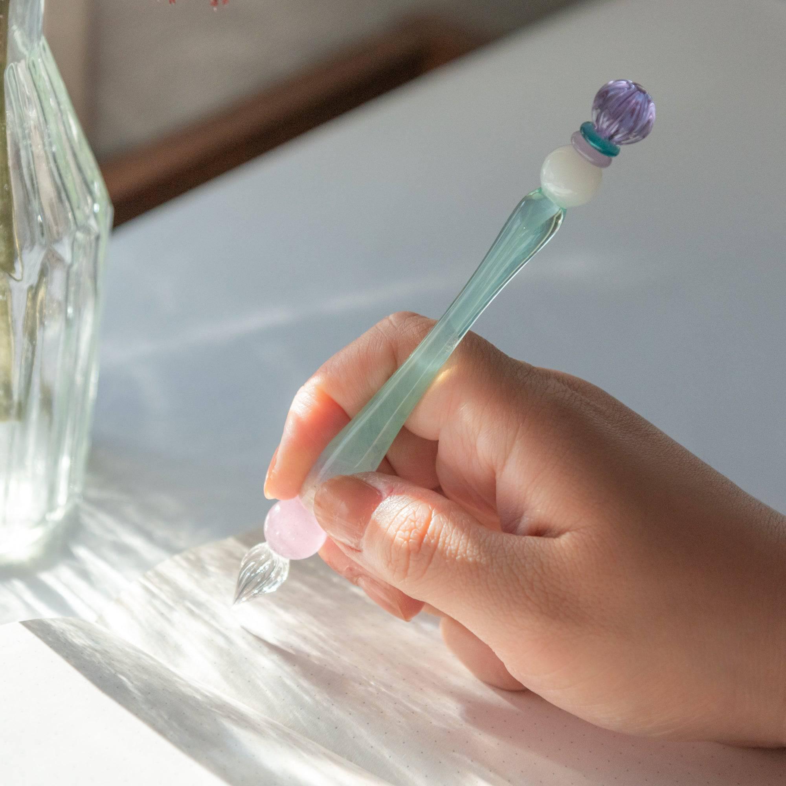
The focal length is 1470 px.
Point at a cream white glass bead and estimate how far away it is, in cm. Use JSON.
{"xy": [569, 177], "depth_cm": 32.3}
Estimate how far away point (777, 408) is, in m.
0.528
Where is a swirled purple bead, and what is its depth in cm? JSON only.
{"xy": [623, 111], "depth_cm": 31.7}
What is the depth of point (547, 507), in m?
0.344
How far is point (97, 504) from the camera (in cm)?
45.8
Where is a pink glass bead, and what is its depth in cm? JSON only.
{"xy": [293, 530], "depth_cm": 37.5}
